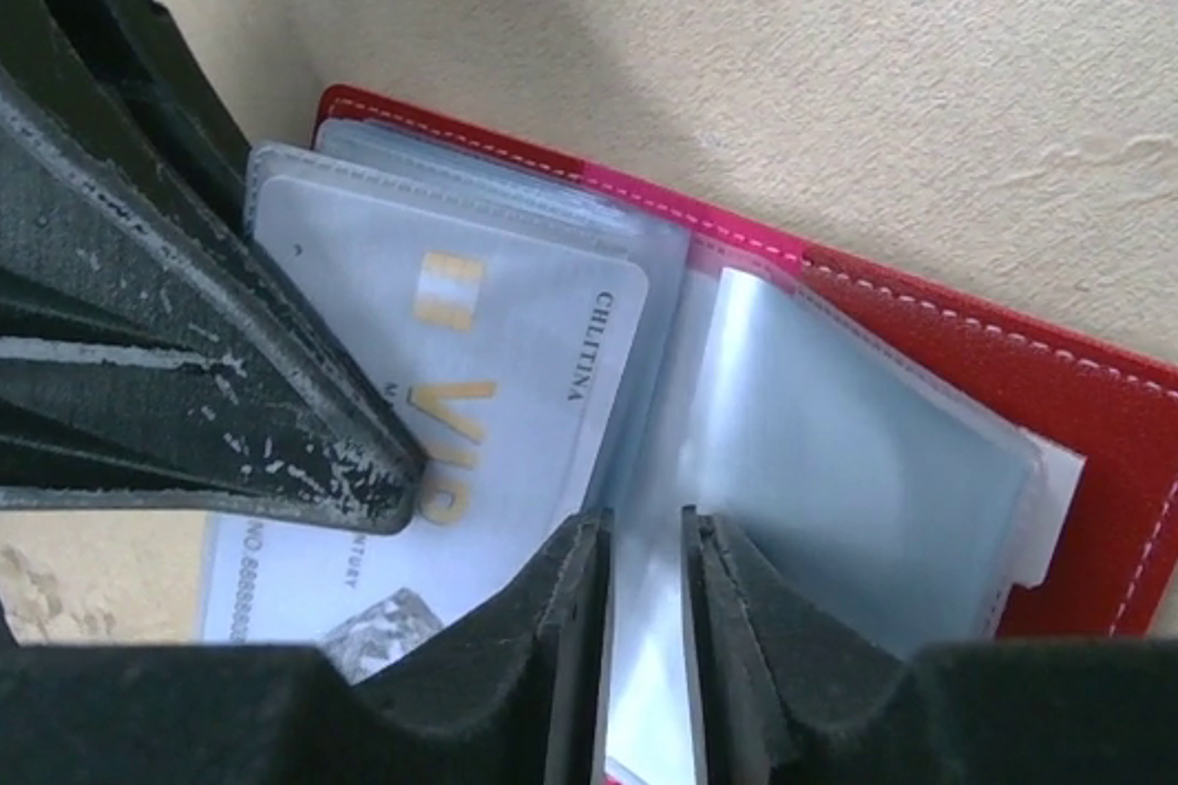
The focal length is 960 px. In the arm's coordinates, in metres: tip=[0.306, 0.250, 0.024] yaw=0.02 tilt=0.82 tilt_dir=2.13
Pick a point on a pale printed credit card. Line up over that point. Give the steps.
Pale printed credit card: pixel (482, 312)
Where the gripper would land: (672, 543)
Gap right in the image: about -0.017 m
Gap up in the image: about 0.037 m
Image right, in the arm's axes = (cos(yaw), sin(yaw)) = (cos(0.02), sin(0.02)) = (1.000, 0.020)
Image up, in the arm's axes = (-sin(yaw), cos(yaw)) = (-0.020, 1.000)
Move = gap right * image right + gap up * image up = -0.017 * (1.000, 0.020) + 0.037 * (-0.020, 1.000) = (-0.018, 0.037) m
New position = tip + move = (0.306, 0.250) + (-0.018, 0.037) = (0.288, 0.287) m
Distance to move = sqrt((-0.018)^2 + 0.037^2) = 0.041 m
Lined up already (within 0.02 m)? 0.041 >= 0.02, so no
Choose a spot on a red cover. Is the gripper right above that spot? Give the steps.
Red cover: pixel (1128, 410)
Where the gripper would land: (672, 543)
Gap right in the image: about 0.066 m
Gap up in the image: about 0.025 m
Image right, in the arm's axes = (cos(yaw), sin(yaw)) = (cos(0.02), sin(0.02)) = (1.000, 0.020)
Image up, in the arm's axes = (-sin(yaw), cos(yaw)) = (-0.020, 1.000)
Move = gap right * image right + gap up * image up = 0.066 * (1.000, 0.020) + 0.025 * (-0.020, 1.000) = (0.066, 0.026) m
New position = tip + move = (0.306, 0.250) + (0.066, 0.026) = (0.372, 0.276) m
Distance to move = sqrt(0.066^2 + 0.026^2) = 0.071 m
Lined up (within 0.02 m)? 0.071 >= 0.02, so no
